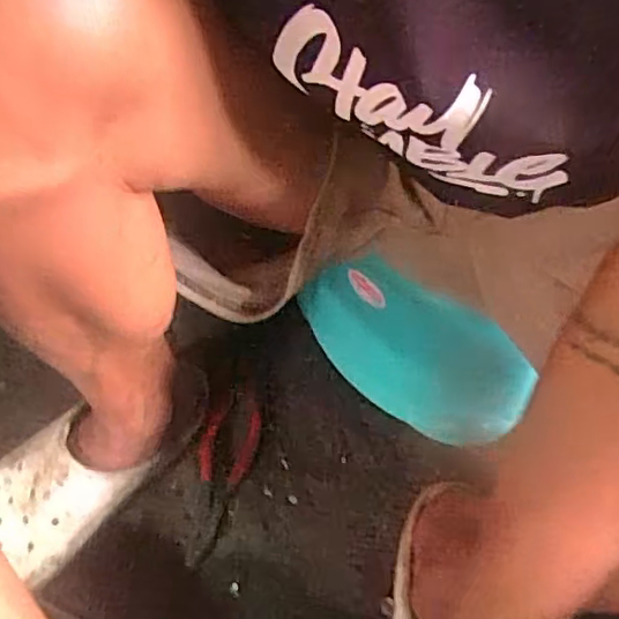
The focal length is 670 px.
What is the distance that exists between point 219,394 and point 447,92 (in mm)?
487

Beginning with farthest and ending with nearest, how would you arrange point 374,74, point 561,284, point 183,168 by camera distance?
point 561,284, point 183,168, point 374,74

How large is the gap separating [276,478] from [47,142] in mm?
464

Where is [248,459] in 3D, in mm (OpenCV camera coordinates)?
(-58, 142, 638)

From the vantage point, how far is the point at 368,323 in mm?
665

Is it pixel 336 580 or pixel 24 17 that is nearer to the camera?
pixel 24 17

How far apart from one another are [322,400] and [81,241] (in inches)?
16.93

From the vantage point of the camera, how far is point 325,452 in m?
0.649

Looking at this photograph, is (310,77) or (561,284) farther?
(561,284)

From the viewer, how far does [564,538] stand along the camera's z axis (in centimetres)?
33.2

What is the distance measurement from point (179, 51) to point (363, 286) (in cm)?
40.0

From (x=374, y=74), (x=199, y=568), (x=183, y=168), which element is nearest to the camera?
(x=374, y=74)

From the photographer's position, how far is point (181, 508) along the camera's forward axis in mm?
598

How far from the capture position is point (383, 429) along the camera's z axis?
0.664m

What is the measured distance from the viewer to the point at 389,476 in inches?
24.99

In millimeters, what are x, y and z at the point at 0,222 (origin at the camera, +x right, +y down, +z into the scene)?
(-115, -32, 246)

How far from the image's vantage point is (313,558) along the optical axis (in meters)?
0.593

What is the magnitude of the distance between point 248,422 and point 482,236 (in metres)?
0.307

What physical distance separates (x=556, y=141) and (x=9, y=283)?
0.239 metres

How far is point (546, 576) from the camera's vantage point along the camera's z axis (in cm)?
33.5

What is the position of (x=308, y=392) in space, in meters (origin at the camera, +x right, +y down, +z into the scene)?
(-0.001, 0.083, 0.680)

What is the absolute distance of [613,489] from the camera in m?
0.321

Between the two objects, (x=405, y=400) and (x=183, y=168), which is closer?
(x=183, y=168)
